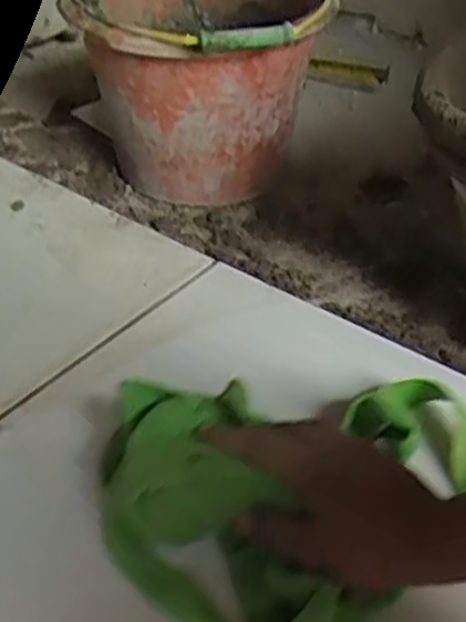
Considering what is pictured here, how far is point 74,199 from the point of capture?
802 mm

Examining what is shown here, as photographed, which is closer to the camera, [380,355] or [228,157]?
[380,355]

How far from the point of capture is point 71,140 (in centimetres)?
99.0

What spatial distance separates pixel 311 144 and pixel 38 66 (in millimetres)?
457

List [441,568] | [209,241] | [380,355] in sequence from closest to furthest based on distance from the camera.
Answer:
[441,568], [380,355], [209,241]

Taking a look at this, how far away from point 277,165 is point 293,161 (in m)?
0.108

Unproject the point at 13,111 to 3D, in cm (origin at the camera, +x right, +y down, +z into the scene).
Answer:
(-29.1, -26.5, 107.9)

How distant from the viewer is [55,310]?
0.673 meters

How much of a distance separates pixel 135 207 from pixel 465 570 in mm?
590

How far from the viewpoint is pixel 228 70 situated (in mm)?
743

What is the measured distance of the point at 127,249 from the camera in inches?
28.45

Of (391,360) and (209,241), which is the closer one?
(391,360)

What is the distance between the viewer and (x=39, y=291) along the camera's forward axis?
688 mm

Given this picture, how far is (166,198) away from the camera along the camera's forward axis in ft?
2.881

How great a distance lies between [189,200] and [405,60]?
1.718 feet

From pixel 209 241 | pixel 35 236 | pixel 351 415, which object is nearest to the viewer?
pixel 351 415

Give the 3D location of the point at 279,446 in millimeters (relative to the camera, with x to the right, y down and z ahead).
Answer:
(27, 78, 460)

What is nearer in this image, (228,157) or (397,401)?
(397,401)

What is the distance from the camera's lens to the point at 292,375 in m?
0.616

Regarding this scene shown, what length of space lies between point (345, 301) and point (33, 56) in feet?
2.456

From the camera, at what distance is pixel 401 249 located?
2.624ft

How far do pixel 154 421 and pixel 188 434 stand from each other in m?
0.023

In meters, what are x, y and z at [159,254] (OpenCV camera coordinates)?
(-0.065, -0.051, 0.715)
